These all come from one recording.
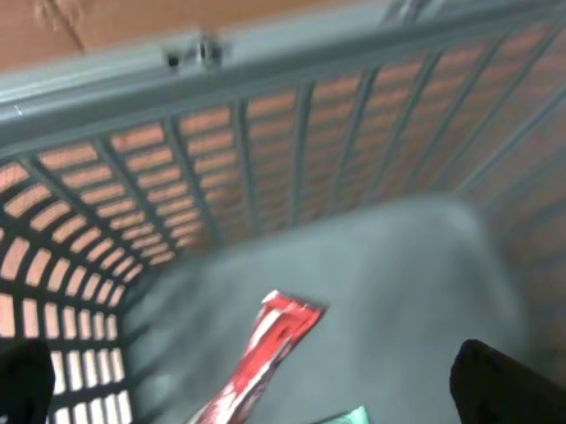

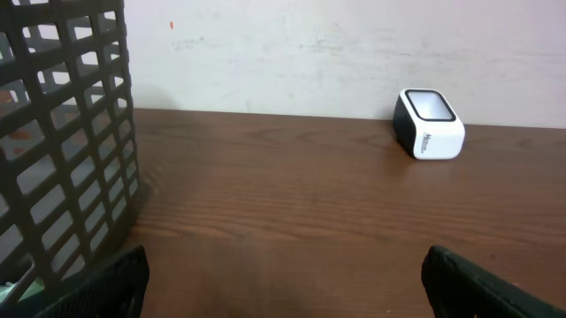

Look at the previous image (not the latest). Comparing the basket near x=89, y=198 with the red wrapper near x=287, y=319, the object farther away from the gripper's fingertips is the red wrapper.
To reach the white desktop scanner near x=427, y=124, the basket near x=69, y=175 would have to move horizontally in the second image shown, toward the right.
